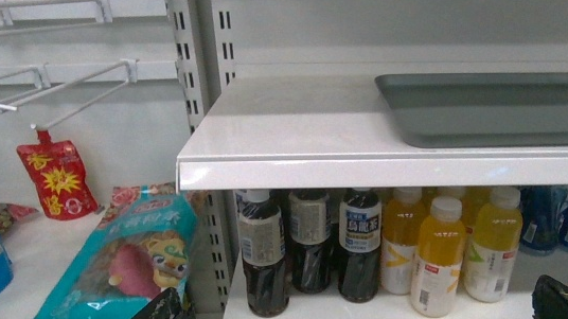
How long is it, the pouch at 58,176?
17.4 cm
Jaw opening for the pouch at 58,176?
9.4 cm
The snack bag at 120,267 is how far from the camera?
60.9 cm
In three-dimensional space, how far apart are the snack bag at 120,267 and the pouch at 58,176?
28.9 cm
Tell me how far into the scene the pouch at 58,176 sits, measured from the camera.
77.6 cm
